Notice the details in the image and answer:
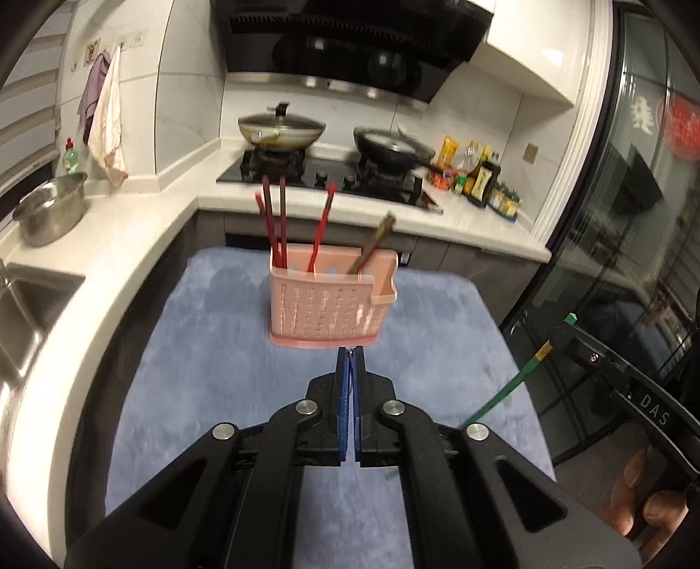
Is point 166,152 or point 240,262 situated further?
point 166,152

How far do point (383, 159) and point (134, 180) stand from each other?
32.33 inches

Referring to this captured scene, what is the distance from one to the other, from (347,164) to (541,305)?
109.6 cm

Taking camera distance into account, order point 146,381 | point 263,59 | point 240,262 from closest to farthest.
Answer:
1. point 146,381
2. point 240,262
3. point 263,59

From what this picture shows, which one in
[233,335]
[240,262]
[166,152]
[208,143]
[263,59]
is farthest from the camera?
[208,143]

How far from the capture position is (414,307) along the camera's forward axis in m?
0.552

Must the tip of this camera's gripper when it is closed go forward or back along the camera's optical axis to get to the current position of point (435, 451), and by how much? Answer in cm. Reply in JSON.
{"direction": "back", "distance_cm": 7.0}

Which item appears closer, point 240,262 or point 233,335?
point 233,335

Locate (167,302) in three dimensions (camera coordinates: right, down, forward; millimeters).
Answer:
(-339, 34, 415)

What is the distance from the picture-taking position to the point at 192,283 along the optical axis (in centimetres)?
46.2

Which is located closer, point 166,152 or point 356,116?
point 166,152

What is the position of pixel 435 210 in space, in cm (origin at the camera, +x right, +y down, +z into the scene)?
(28.7, -25.1, 86.1)

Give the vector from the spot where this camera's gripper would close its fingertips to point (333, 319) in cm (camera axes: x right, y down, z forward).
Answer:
(-2.5, 1.7, 26.2)

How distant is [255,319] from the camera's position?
0.440 m

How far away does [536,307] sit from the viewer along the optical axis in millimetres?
1055

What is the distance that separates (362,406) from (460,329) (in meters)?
0.498

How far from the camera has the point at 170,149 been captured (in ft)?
2.007

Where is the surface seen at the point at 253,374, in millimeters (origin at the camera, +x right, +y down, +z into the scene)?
(-144, 133, 363)

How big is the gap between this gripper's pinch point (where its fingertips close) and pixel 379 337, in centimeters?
34.8

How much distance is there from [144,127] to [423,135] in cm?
115.6

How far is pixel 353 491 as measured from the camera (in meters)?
0.263

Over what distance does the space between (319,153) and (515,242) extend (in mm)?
918

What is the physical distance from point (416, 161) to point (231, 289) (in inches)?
27.09

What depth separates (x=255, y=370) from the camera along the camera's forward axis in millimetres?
369

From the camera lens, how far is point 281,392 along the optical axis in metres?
0.353

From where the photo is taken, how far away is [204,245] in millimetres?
747

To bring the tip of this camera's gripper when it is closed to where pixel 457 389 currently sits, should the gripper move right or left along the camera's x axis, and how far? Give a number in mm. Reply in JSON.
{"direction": "right", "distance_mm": 184}
